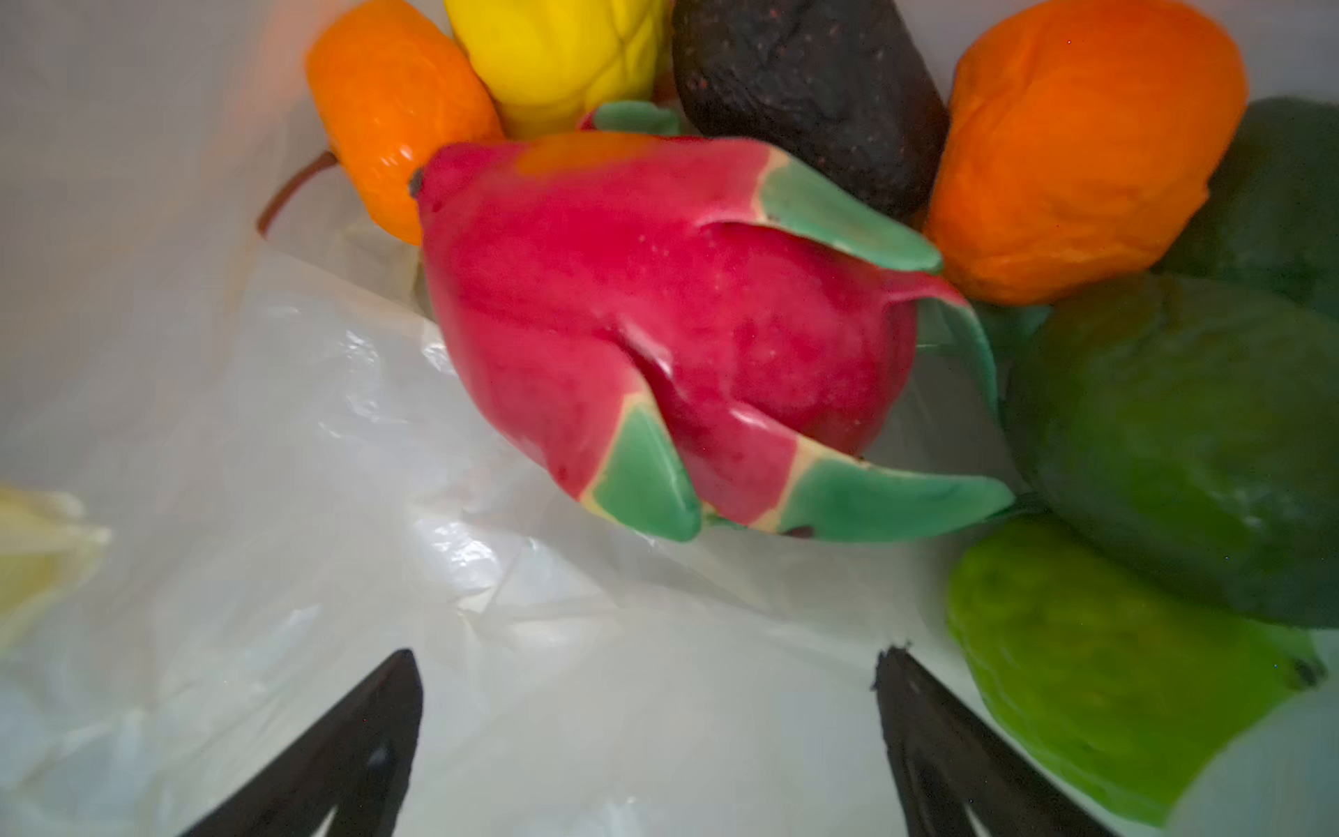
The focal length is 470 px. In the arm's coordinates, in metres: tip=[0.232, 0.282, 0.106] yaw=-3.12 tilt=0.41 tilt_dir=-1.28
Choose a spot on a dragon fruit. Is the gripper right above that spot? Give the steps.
Dragon fruit: at (653, 326)
Going straight down, the gripper lands at: (675, 524)
Offset right in the picture ≈ 0.001 m
Offset up in the picture ≈ 0.064 m
Picture right, in the arm's axes = (cos(yaw), sin(yaw)) = (cos(-3.12), sin(-3.12)) = (-1.000, -0.022)
Picture up, in the arm's axes = (-sin(yaw), cos(yaw)) = (0.022, -1.000)
Move = offset right × picture right + offset up × picture up = 0.001 × (-1.000, -0.022) + 0.064 × (0.022, -1.000) = (0.000, -0.064) m
Target = tip + move = (0.232, 0.282) + (0.000, -0.064) = (0.232, 0.218) m
Distance to move = √(0.000² + (-0.064)²) = 0.064 m
Lined up (within 0.02 m)? 0.064 ≥ 0.02, so no
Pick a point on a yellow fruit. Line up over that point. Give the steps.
Yellow fruit: at (557, 58)
Going straight down, the gripper lands at: (675, 524)
Offset right in the picture ≈ -0.027 m
Offset up in the picture ≈ 0.133 m
Picture right, in the arm's axes = (cos(yaw), sin(yaw)) = (cos(-3.12), sin(-3.12)) = (-1.000, -0.022)
Picture up, in the arm's axes = (-sin(yaw), cos(yaw)) = (0.022, -1.000)
Move = offset right × picture right + offset up × picture up = -0.027 × (-1.000, -0.022) + 0.133 × (0.022, -1.000) = (0.030, -0.132) m
Target = tip + move = (0.232, 0.282) + (0.030, -0.132) = (0.262, 0.150) m
Distance to move = √(0.030² + (-0.132)²) = 0.135 m
Lined up to begin with (within 0.02 m)? 0.135 ≥ 0.02, so no
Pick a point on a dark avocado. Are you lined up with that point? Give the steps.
Dark avocado: at (804, 87)
Going straight down, the gripper lands at: (675, 524)
Offset right in the picture ≈ 0.037 m
Offset up in the picture ≈ 0.124 m
Picture right, in the arm's axes = (cos(yaw), sin(yaw)) = (cos(-3.12), sin(-3.12)) = (-1.000, -0.022)
Picture up, in the arm's axes = (-sin(yaw), cos(yaw)) = (0.022, -1.000)
Move = offset right × picture right + offset up × picture up = 0.037 × (-1.000, -0.022) + 0.124 × (0.022, -1.000) = (-0.034, -0.125) m
Target = tip + move = (0.232, 0.282) + (-0.034, -0.125) = (0.198, 0.157) m
Distance to move = √((-0.034)² + (-0.125)²) = 0.130 m
Lined up (within 0.02 m)? 0.130 ≥ 0.02, so no
